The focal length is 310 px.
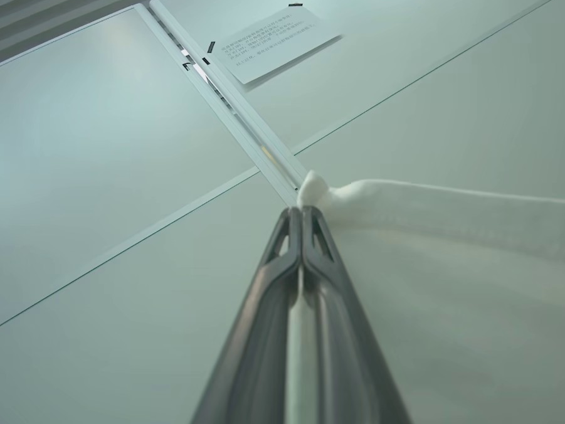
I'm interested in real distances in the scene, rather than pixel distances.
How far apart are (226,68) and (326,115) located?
0.210m

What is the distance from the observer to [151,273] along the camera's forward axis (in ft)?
1.289

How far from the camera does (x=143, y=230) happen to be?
1.400 feet

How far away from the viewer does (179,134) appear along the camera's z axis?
0.480 meters

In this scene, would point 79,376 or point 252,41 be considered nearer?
point 79,376

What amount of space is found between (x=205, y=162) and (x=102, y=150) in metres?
0.156

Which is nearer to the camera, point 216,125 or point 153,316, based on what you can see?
point 153,316

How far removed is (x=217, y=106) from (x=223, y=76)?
6.7 cm

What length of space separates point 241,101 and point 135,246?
0.287m

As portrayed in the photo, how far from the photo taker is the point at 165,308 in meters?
0.368

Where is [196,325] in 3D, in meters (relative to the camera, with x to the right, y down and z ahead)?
(-0.099, 0.131, 0.360)

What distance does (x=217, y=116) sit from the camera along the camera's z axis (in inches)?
20.17

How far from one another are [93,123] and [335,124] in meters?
0.386

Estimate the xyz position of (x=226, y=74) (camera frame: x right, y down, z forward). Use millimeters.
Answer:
(-102, -249, 543)

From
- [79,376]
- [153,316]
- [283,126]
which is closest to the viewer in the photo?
[79,376]

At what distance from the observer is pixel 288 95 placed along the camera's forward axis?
20.44 inches

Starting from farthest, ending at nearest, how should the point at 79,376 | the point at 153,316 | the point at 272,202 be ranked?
the point at 272,202
the point at 153,316
the point at 79,376

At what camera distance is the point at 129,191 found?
0.449 metres

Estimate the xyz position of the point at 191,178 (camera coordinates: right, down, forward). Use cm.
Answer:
(-13.6, -5.1, 46.1)

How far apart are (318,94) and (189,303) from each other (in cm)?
38.8

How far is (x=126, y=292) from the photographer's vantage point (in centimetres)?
37.7

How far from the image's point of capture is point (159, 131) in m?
0.476
